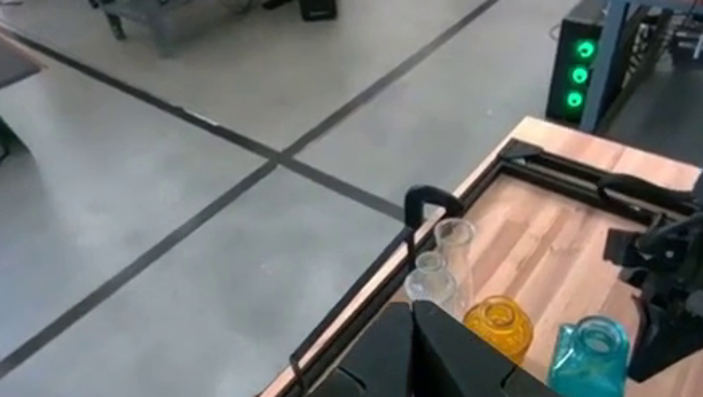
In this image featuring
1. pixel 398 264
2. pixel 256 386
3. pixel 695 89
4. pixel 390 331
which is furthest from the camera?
pixel 695 89

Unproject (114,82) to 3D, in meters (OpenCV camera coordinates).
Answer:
(-1.447, -0.701, 3.267)

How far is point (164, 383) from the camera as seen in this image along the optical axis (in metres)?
1.627

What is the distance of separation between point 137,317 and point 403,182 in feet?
3.918

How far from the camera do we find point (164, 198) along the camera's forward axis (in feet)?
7.712

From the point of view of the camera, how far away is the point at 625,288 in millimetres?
703

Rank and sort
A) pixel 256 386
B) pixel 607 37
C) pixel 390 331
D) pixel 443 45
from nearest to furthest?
1. pixel 390 331
2. pixel 256 386
3. pixel 607 37
4. pixel 443 45

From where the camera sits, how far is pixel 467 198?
857 mm

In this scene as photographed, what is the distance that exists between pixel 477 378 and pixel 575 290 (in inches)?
28.11

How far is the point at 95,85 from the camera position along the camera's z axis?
3.222 meters

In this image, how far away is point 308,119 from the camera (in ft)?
9.052

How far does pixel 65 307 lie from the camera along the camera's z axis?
74.95 inches

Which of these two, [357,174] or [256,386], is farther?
[357,174]

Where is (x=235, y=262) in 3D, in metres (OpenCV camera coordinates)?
(-0.447, 0.250, 2.004)

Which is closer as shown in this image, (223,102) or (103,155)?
(103,155)

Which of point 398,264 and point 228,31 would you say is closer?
point 398,264

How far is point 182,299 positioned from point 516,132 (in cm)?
137.9

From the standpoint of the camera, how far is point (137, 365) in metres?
1.688

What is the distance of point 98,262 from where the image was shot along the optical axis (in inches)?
81.38

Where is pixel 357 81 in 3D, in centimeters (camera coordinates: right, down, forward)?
(3.4, -66.4, 302.5)

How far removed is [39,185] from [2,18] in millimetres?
2505

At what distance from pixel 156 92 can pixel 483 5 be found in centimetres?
226.8

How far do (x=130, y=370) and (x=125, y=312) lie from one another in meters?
0.255
